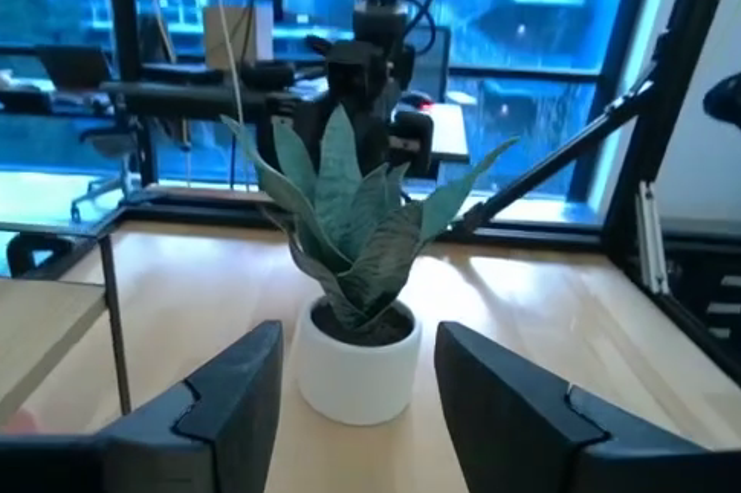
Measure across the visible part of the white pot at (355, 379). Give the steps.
Physical span ≈ 9.6 cm
Opposite edges: (297, 357), (414, 366)
Span in pixels = √((414 − 297)² + (366 − 357)²) = 117 px
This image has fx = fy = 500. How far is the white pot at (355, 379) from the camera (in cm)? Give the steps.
Depth = focal length × physical span / span in pixels = 500 × 9.6 / 117 = 41.0 cm
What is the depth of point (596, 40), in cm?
309.2
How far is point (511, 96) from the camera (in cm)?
323.1
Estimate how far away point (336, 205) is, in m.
0.37
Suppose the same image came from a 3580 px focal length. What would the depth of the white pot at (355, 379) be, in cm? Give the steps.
Depth = focal length × physical span / span in pixels = 3580 × 9.6 / 117 = 293.7 cm
